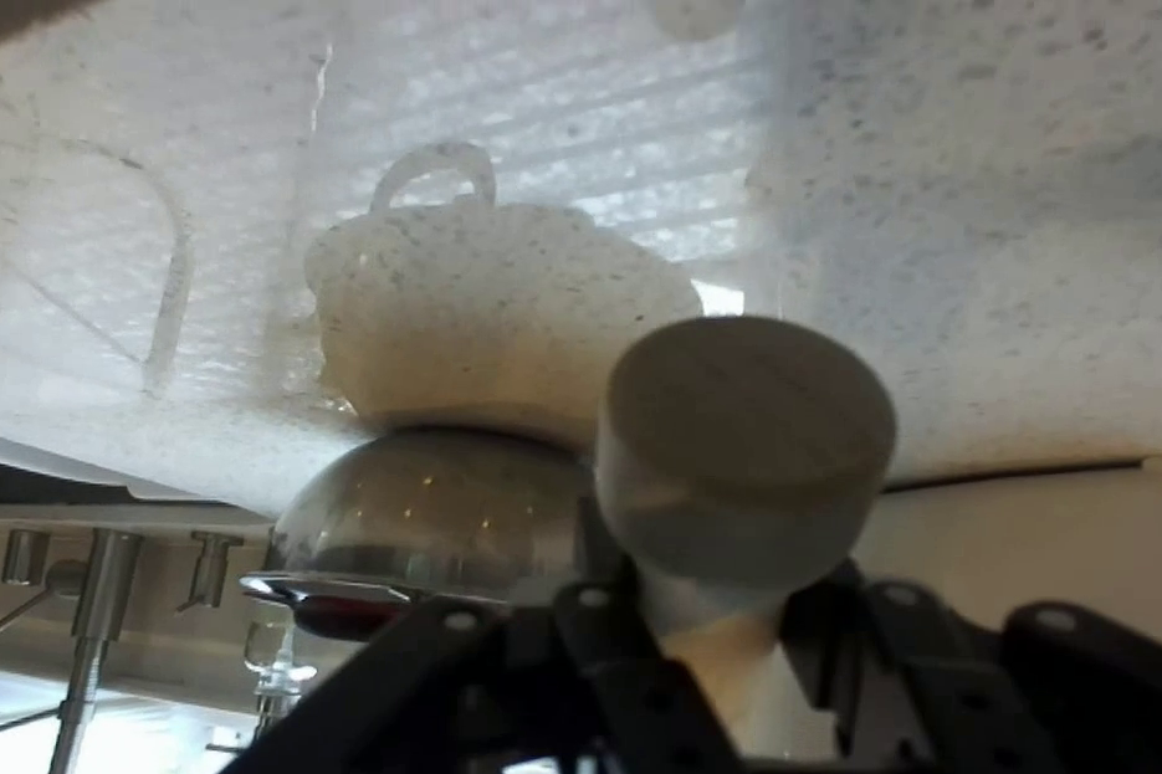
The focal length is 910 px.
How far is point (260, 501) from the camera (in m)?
0.672
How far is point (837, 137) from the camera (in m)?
0.169
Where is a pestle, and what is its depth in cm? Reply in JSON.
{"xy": [748, 429], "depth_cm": 11.8}
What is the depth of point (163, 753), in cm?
102.4
